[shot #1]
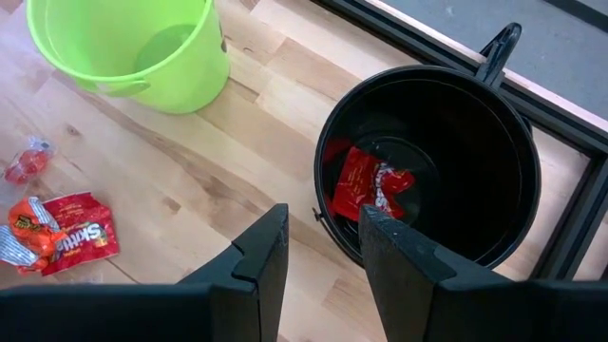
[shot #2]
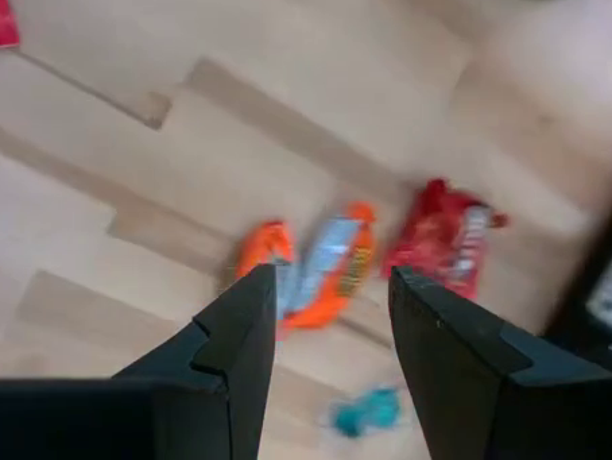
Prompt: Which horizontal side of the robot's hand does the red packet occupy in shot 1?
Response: left

